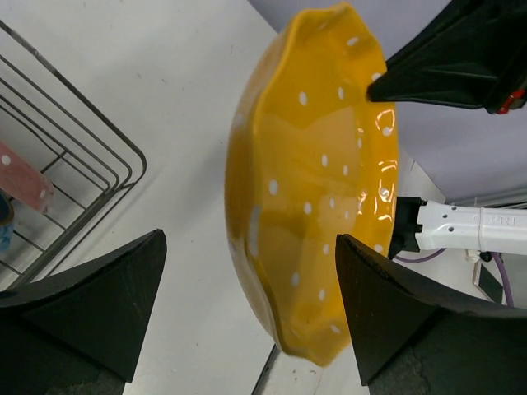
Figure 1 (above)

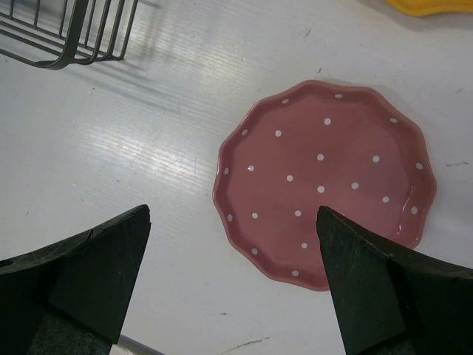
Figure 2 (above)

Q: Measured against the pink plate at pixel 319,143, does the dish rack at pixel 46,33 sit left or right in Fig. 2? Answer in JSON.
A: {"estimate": "left"}
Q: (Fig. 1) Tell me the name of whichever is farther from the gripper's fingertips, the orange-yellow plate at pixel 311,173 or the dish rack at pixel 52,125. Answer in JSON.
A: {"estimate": "dish rack"}
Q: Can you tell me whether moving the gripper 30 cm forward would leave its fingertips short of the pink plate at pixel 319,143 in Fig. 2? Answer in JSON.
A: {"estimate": false}
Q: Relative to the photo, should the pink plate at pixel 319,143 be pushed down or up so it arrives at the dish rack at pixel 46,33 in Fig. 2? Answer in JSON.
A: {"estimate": "up"}
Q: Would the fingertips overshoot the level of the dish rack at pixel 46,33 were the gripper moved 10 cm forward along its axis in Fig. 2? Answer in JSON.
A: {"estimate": false}
